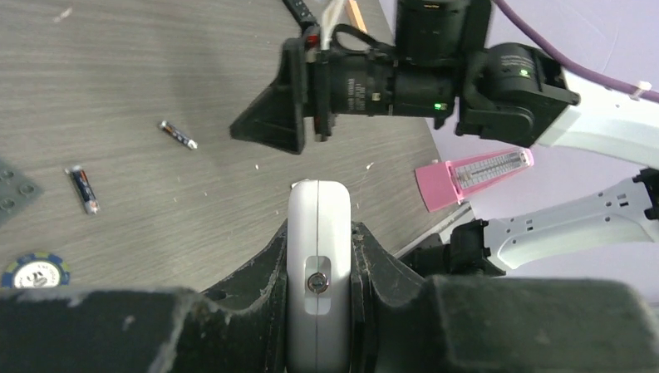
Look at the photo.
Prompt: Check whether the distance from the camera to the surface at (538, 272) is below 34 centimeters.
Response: No

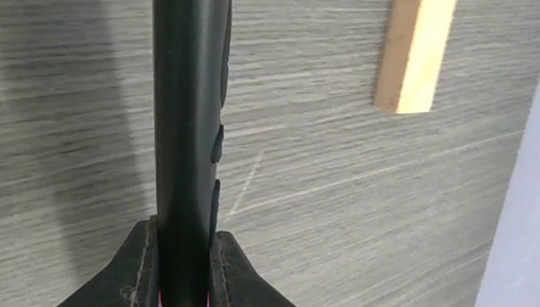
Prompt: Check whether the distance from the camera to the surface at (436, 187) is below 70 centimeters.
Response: Yes

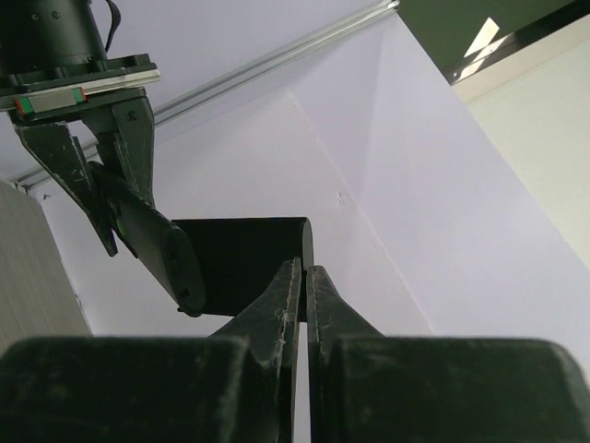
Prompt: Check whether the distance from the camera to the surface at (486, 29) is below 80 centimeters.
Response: No

